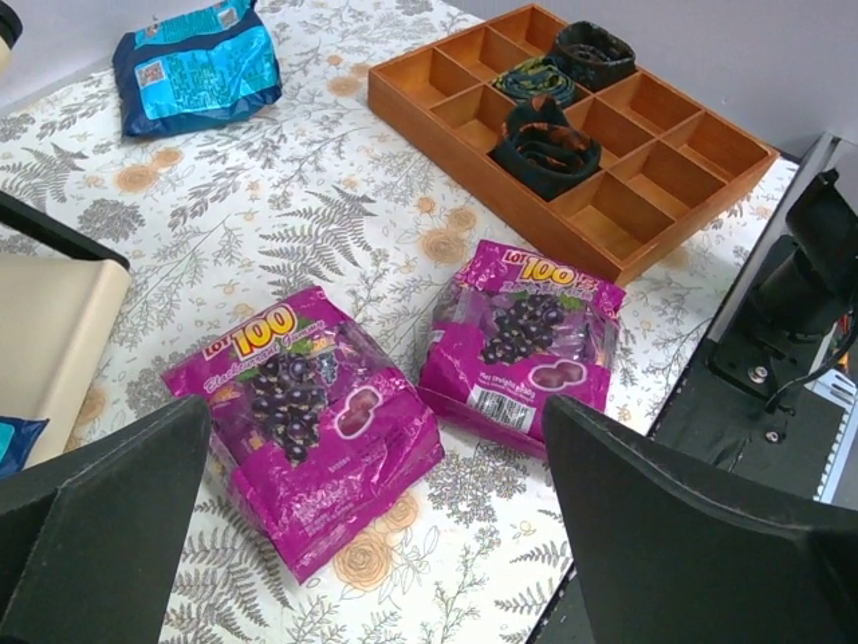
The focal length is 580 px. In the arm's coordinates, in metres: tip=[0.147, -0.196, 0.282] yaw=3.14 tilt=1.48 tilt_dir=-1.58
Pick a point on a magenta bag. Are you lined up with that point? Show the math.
Magenta bag: at (327, 435)
Spot straight below the gripper: (358, 594)
Gap right in the image ~ -0.023 m
Gap up in the image ~ 0.085 m
Image right, in the arm's axes = (cos(yaw), sin(yaw)) = (cos(3.14), sin(3.14)) = (-1.000, 0.002)
Image up, in the arm's axes = (-sin(yaw), cos(yaw)) = (-0.002, -1.000)
Move = gap right * image right + gap up * image up = -0.023 * (-1.000, 0.002) + 0.085 * (-0.002, -1.000) = (0.023, -0.085) m
New position = tip + move = (0.147, -0.196) + (0.023, -0.085) = (0.170, -0.281) m
Distance to move = sqrt(0.023**2 + (-0.085)**2) = 0.088 m
Lined up (within 0.02 m)? 0.088 >= 0.02, so no
